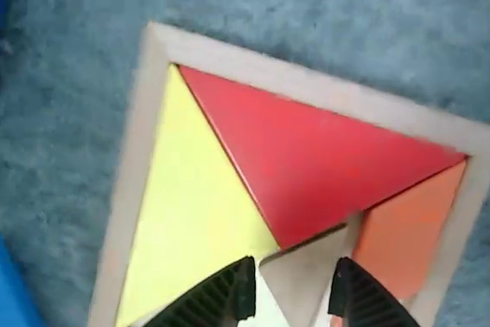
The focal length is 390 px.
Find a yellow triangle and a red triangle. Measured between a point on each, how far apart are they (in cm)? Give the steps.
Yellow triangle: pixel (200, 221), depth ≈ 13.8 cm
Red triangle: pixel (314, 166), depth ≈ 13.1 cm
Difference across the image ≈ 4.4 cm
Depth difference = 13.8 − 13.1 = 0.7 cm
Straight-line distance = √(difference across the image² + depth difference²) = √(4.4² + 0.7²) = 4.5 cm
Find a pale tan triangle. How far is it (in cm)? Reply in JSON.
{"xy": [296, 274], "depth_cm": 14.2}
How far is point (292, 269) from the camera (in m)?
0.141
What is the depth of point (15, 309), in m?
0.143
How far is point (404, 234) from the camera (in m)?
0.135
